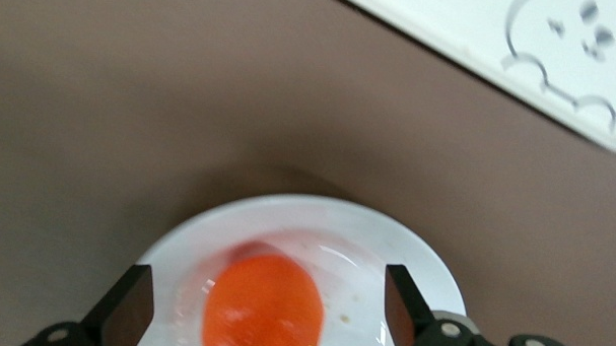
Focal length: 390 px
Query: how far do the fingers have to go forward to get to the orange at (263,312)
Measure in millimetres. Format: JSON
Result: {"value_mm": 54}
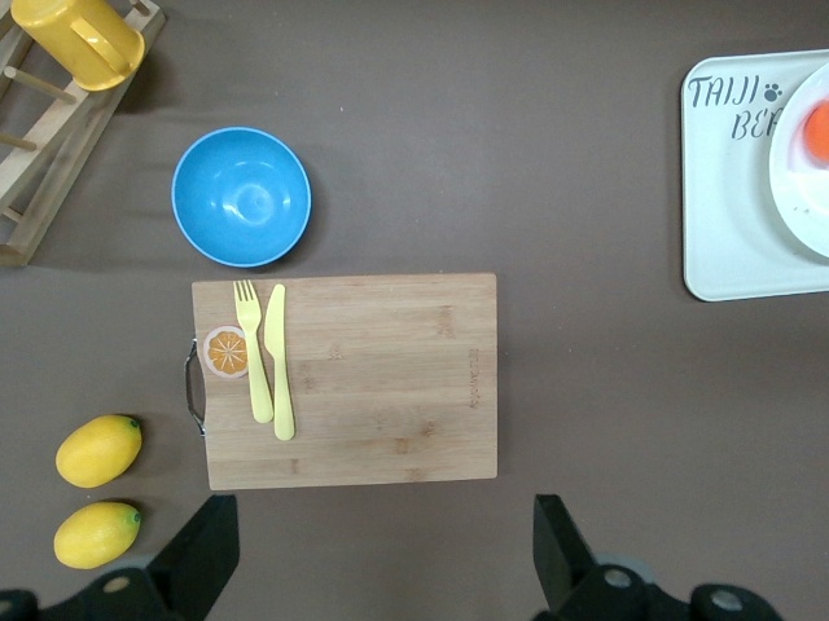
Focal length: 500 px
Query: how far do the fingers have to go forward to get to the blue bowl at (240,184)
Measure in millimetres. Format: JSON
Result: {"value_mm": 373}
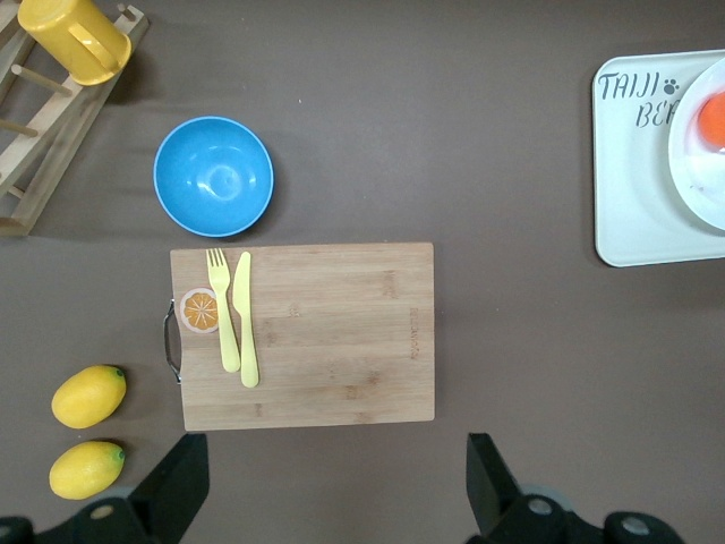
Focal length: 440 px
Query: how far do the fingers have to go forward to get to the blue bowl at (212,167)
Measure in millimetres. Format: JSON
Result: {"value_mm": 380}
